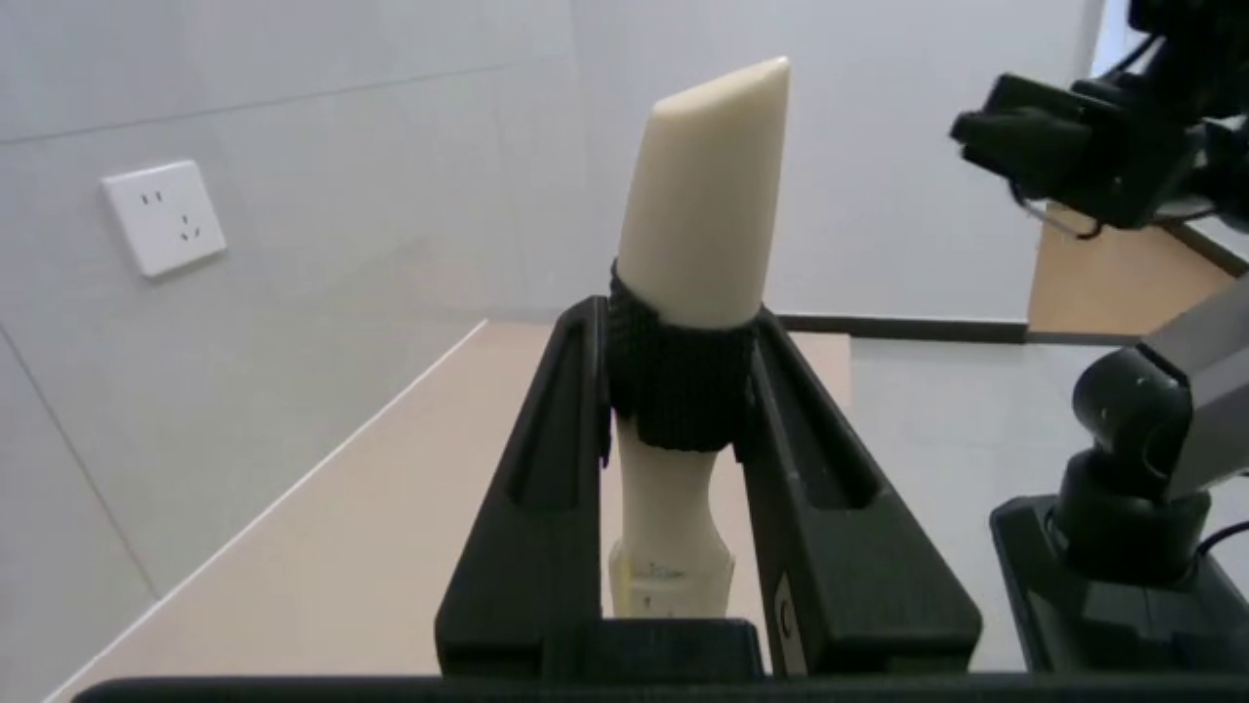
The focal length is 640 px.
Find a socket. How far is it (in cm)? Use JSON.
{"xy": [159, 196], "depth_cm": 50.3}
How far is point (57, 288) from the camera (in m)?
0.438
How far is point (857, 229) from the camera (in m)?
2.021
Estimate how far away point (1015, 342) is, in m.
2.240
